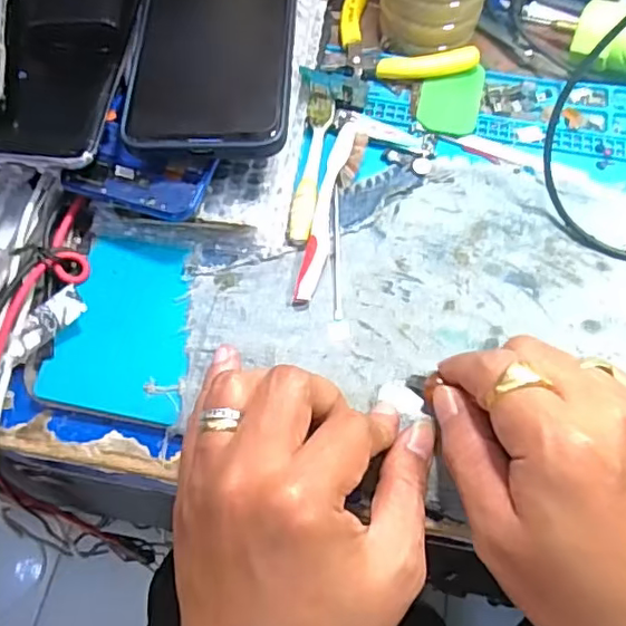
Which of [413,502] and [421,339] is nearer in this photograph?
[413,502]

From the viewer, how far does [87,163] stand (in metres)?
0.310

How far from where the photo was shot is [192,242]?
1.074 feet

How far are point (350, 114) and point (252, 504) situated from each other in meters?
0.228

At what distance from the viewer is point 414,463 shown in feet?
0.878

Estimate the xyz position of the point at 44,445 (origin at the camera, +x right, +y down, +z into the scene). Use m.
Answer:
(-0.123, 0.061, 0.294)

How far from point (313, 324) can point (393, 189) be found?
90 millimetres

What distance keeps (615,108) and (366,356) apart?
0.713 ft

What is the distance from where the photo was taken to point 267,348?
0.302 meters

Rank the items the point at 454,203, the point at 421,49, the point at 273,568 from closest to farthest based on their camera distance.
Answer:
the point at 273,568 < the point at 454,203 < the point at 421,49

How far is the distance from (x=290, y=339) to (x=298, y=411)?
62mm

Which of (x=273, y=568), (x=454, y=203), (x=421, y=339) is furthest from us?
(x=454, y=203)

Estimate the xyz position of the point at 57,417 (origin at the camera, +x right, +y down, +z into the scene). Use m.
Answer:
(-0.120, 0.049, 0.302)

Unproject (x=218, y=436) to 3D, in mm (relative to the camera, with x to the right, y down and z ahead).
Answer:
(-37, 49, 250)

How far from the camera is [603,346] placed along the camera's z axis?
1.007 feet

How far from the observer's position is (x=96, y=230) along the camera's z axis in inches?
13.03

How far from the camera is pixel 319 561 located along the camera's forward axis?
0.219 meters

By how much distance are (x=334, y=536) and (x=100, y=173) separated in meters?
0.209

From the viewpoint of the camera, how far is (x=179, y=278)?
0.321 meters

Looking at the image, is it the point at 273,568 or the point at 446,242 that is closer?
the point at 273,568

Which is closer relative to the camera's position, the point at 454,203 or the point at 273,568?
the point at 273,568

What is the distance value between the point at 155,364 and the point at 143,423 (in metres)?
0.028

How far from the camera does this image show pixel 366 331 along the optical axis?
0.311 m
